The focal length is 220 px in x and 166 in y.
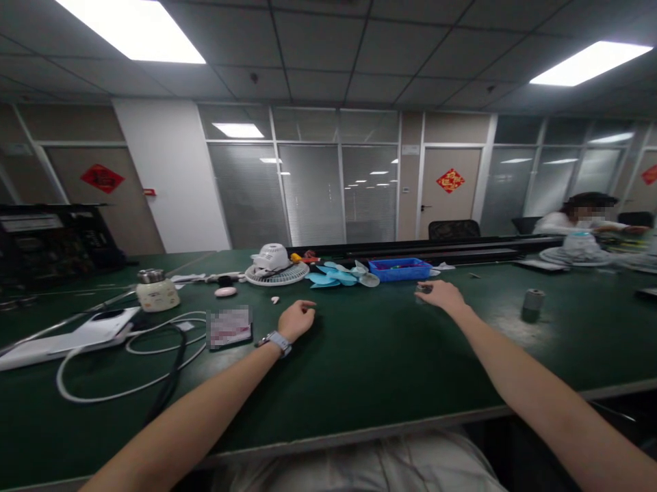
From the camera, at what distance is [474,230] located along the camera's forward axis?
5.498ft

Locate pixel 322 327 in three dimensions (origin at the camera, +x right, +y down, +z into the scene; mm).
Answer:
(-12, 230, 449)

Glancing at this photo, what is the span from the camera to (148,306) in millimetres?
574

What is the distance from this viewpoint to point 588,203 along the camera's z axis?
5.127 ft

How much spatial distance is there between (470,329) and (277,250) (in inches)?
23.21

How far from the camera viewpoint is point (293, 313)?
443 millimetres

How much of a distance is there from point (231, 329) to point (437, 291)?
0.43 m

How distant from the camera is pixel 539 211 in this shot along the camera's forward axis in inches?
152.13

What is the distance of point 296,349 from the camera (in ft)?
1.28

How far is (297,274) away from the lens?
2.444 feet

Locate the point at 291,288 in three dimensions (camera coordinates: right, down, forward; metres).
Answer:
(-0.119, 0.187, 0.717)

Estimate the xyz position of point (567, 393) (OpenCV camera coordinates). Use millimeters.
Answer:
(273, 225, 214)

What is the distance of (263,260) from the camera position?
2.302 feet

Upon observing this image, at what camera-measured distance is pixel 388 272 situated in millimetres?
704
